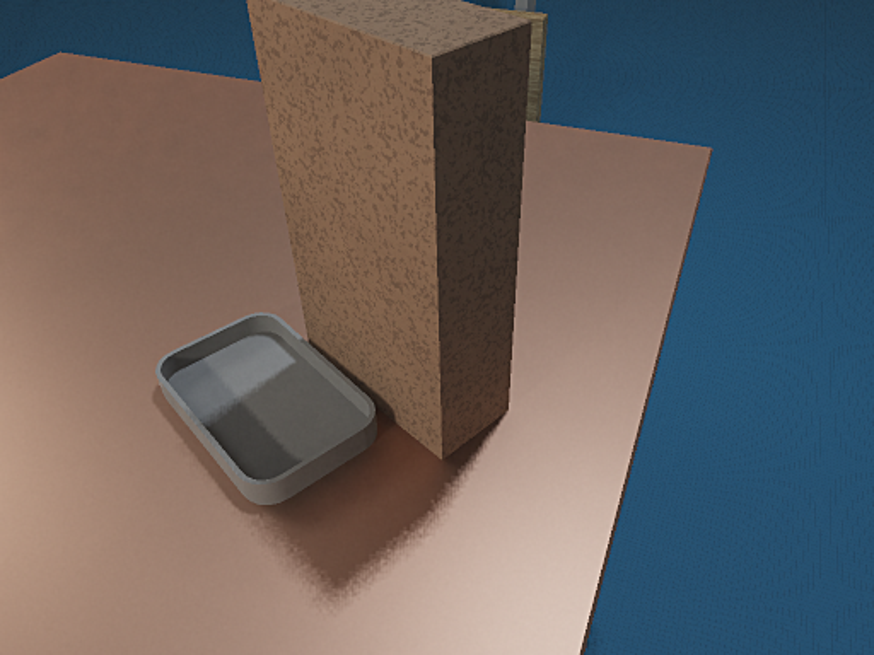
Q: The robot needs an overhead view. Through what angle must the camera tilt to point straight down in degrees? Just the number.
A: 50
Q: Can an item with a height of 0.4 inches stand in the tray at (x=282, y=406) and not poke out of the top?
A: yes
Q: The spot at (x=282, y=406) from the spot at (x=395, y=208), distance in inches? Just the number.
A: 7.5
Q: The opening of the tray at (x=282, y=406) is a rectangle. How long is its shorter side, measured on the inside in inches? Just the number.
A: 3.6
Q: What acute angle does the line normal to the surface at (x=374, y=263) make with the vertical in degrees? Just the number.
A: 90
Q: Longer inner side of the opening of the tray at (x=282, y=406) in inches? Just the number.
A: 5.7
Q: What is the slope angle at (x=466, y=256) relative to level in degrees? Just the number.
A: 90
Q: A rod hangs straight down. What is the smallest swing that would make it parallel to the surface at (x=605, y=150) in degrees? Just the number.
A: 90
